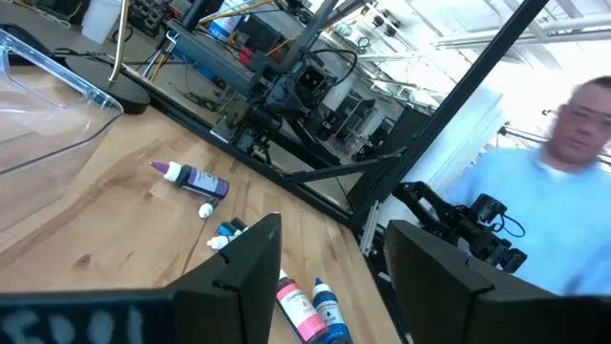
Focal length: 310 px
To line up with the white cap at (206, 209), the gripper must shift left.
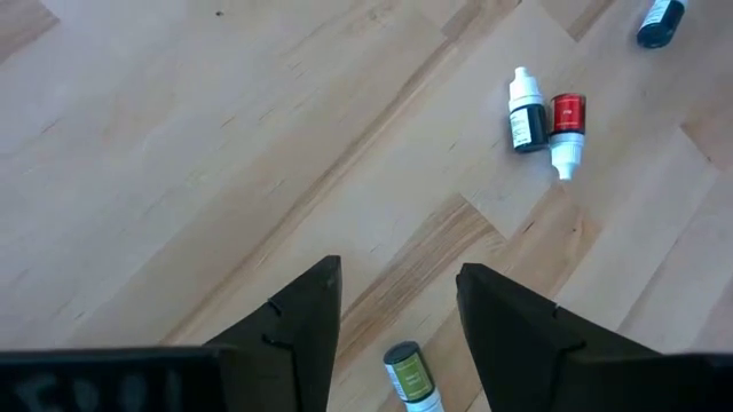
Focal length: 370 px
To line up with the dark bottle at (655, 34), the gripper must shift right.
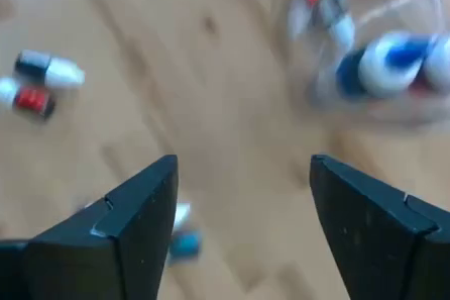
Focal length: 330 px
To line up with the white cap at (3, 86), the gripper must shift left.
